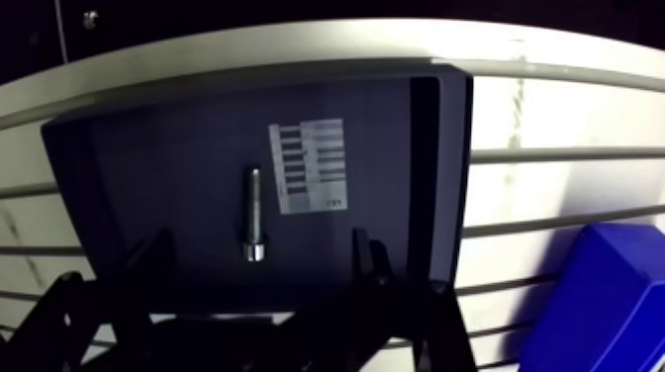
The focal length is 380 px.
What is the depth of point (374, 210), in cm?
20.4
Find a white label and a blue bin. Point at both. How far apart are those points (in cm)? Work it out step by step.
White label: at (306, 143), depth ≈ 18.5 cm
Blue bin: at (599, 330), depth ≈ 18.9 cm
Difference across the image ≈ 21.9 cm
Depth difference = 18.9 - 18.5 = 0.4 cm
Distance = √(difference across the image² + depth difference²) = √(21.9² + 0.4²) = 21.9 cm
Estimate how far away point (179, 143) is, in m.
0.183
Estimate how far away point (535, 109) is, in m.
0.184
